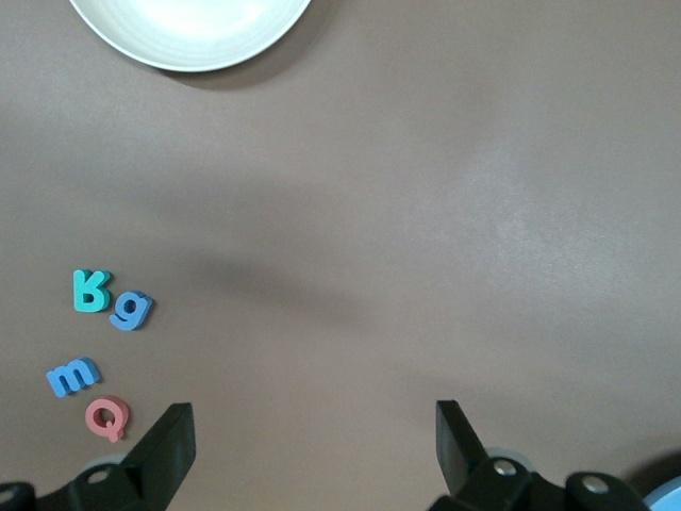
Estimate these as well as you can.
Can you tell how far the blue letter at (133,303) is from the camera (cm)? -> around 33.6 centimeters
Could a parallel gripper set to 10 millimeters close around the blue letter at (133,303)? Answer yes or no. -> no
